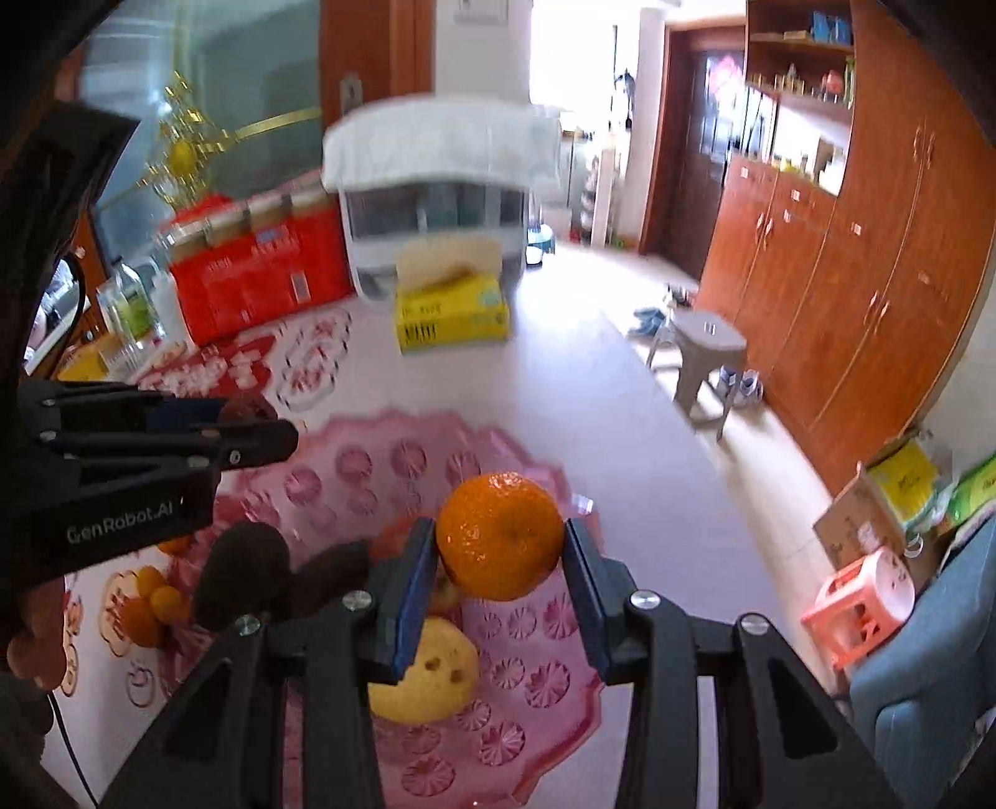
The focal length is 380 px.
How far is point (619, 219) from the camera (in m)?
2.79
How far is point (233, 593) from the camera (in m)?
0.16
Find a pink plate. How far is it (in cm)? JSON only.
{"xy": [354, 476], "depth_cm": 27.2}
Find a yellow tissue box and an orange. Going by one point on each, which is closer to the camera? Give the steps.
Yellow tissue box: at (461, 310), depth ~ 42.1 cm
Orange: at (499, 526), depth ~ 10.0 cm
Depths: 10.0 < 42.1
Answer: orange
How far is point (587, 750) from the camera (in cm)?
17.1
